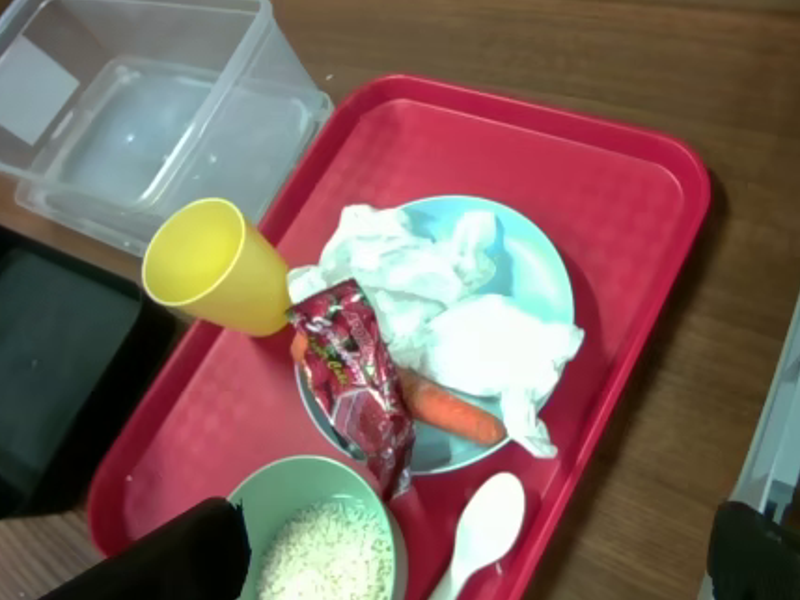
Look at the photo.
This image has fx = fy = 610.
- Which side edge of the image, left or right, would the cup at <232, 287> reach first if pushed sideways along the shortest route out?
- left
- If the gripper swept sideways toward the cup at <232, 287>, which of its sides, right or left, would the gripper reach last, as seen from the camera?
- left
